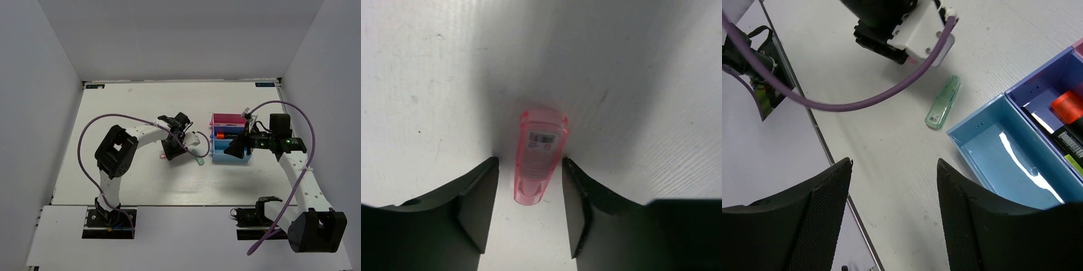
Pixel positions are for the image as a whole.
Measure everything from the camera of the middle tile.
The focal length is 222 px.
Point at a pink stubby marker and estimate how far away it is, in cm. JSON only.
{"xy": [539, 155], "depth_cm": 12.9}
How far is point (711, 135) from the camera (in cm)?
12.5
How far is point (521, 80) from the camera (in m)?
0.11
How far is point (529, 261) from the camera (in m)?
0.28
